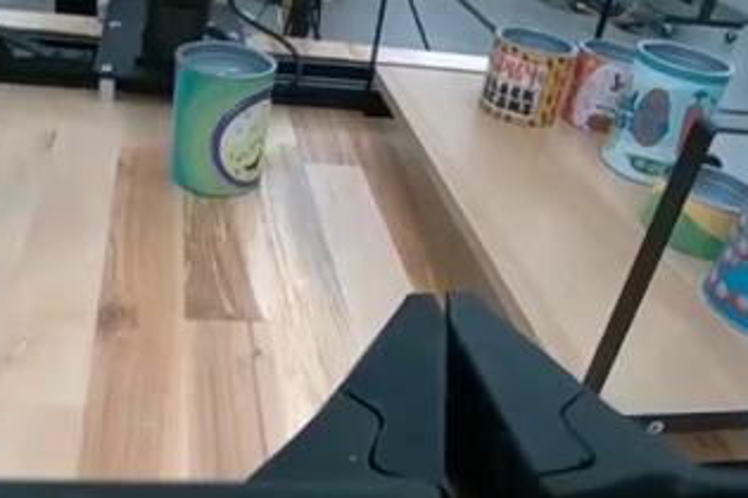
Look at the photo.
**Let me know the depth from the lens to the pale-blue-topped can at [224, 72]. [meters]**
Estimated at 0.509m.

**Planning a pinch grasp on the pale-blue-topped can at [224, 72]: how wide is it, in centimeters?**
It's about 5.9cm across.

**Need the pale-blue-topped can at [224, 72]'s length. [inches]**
Somewhere around 4.2in.

